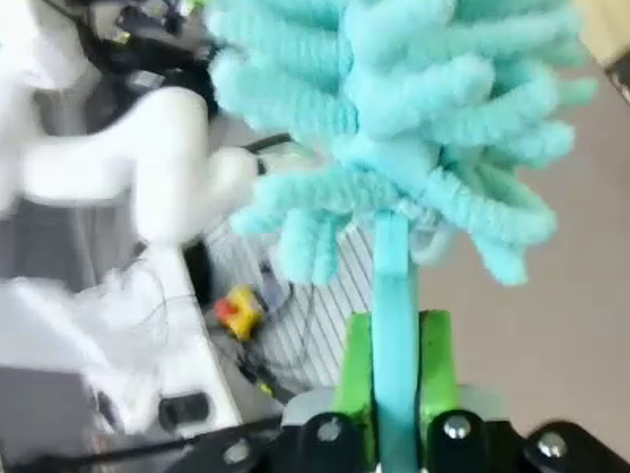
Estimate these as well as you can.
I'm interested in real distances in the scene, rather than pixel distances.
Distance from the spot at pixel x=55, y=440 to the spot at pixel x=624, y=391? Best guess: 3195 mm.
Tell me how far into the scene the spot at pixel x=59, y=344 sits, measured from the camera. That's 1087 mm.
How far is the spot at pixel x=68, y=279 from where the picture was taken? Around 3691 mm.
